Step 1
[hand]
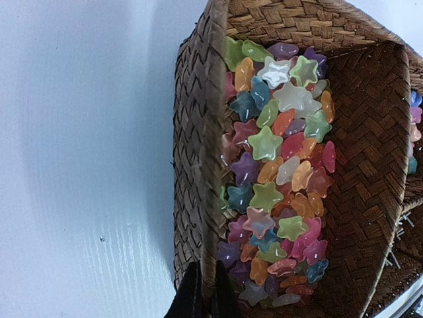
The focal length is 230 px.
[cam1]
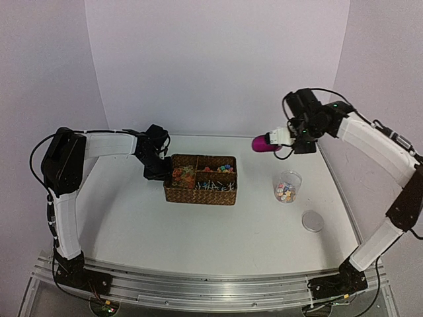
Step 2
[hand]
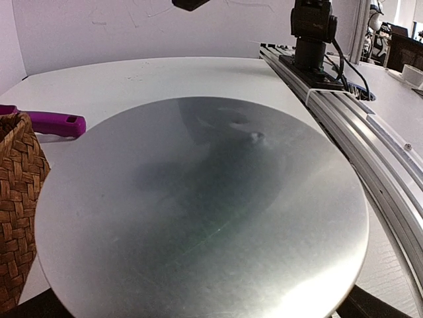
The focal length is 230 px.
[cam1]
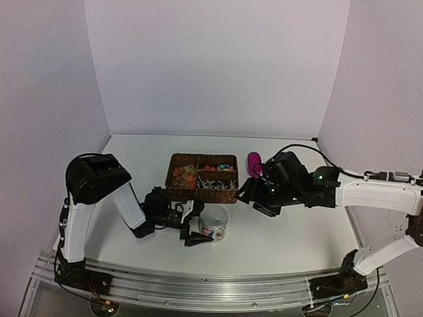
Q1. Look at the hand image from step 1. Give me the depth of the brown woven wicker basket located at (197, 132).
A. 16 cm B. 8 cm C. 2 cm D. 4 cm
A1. B. 8 cm

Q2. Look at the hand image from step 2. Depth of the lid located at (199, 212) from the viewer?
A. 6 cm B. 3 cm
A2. A. 6 cm

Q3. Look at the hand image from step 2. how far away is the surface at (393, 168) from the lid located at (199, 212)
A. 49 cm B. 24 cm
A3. B. 24 cm

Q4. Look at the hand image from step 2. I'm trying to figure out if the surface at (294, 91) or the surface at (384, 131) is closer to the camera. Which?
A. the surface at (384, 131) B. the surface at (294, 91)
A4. A. the surface at (384, 131)

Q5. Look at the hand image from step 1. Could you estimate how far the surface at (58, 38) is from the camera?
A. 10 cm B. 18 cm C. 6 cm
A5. A. 10 cm

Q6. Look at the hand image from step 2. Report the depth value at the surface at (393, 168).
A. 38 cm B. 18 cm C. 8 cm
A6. B. 18 cm

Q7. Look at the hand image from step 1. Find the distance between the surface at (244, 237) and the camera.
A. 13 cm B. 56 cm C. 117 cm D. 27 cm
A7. A. 13 cm

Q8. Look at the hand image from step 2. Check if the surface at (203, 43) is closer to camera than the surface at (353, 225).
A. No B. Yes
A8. A. No

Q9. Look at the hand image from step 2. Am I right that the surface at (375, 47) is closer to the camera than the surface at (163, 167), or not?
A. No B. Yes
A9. A. No

